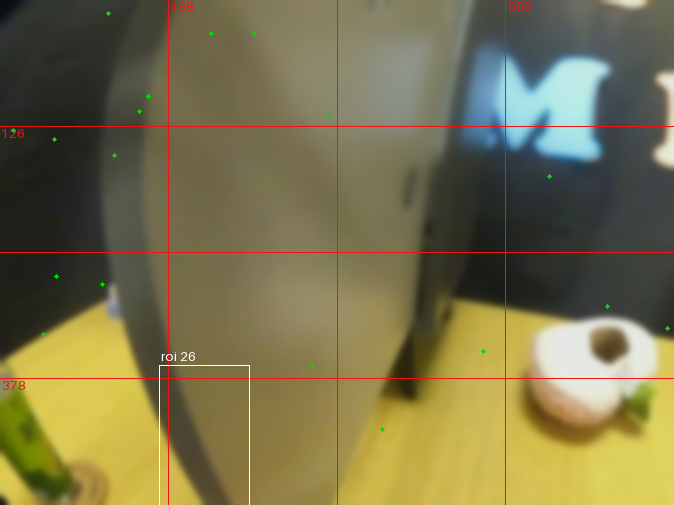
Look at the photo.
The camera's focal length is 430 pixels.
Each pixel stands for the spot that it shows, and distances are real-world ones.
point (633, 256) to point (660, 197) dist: 15.9 centimetres
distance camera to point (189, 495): 34.3 centimetres
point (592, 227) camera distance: 73.2 centimetres
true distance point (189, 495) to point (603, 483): 43.4 centimetres
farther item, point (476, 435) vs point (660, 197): Point (660, 197)
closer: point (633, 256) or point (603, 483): Point (603, 483)
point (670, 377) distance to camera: 45.6 centimetres
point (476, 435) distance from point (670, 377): 35.6 centimetres
